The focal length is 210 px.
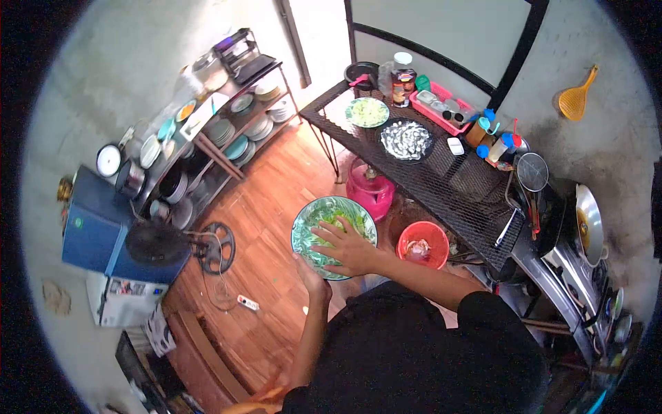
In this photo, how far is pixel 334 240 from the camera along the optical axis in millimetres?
478

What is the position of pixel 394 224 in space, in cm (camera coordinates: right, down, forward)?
(37.6, 12.0, 159.4)

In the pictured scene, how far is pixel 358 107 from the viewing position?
967 millimetres

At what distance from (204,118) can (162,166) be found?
1.533 ft

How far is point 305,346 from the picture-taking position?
409 millimetres

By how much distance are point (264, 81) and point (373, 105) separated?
1.168 m

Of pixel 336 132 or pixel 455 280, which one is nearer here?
pixel 455 280

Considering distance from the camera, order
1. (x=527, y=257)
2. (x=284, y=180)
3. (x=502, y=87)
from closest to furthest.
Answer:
(x=502, y=87) → (x=527, y=257) → (x=284, y=180)

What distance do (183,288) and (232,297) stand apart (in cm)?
64.1

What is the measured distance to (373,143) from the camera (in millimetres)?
920

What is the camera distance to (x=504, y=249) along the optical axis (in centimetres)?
71.8

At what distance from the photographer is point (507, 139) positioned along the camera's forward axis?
0.685 meters

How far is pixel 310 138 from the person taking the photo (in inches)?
73.53

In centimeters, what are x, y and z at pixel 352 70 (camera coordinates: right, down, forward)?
(4.5, -80.6, 105.1)

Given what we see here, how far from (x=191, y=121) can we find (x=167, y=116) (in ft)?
0.991

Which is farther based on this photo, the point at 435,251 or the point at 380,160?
the point at 435,251

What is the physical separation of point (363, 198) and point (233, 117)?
134.3 centimetres

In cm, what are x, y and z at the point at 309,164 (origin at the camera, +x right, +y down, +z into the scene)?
(-30.1, -37.2, 175.6)

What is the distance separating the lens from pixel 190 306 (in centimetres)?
142.3

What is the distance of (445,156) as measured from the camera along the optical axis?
0.869 meters

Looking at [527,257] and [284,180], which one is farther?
[284,180]

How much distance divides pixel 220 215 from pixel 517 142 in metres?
2.253

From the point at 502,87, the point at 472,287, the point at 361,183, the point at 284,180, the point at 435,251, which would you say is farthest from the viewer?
the point at 284,180
